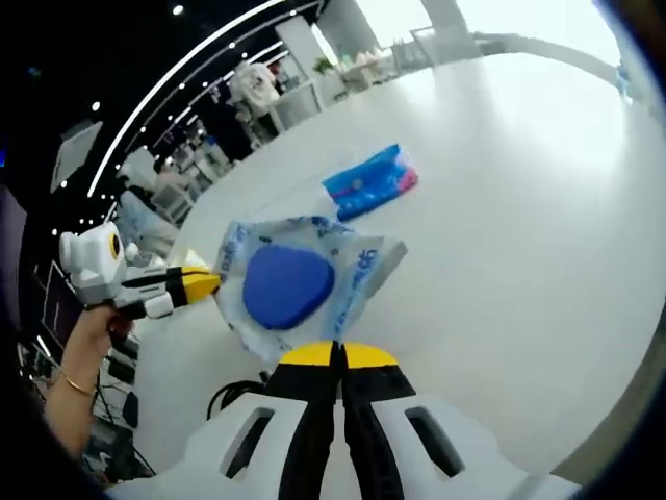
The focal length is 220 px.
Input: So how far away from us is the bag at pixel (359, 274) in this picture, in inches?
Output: 5.8 inches
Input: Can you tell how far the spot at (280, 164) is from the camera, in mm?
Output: 611 millimeters
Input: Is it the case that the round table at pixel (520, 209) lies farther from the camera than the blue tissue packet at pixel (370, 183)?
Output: no
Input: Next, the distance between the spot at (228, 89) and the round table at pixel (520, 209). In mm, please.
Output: 2986 millimeters
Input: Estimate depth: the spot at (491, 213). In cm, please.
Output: 20.4 centimeters
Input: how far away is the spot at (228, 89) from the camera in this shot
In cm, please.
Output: 194.0 centimeters
